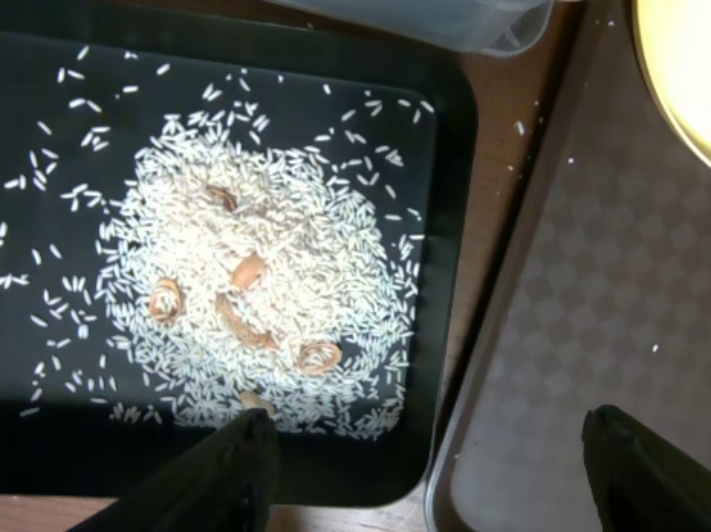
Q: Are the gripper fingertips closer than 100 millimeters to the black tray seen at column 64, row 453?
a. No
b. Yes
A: a.
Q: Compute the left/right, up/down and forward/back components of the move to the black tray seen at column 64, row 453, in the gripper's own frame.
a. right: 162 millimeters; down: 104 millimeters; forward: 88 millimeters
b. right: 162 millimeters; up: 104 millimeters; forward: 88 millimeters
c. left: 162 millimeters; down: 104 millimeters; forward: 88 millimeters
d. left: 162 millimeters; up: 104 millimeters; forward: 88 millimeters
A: c.
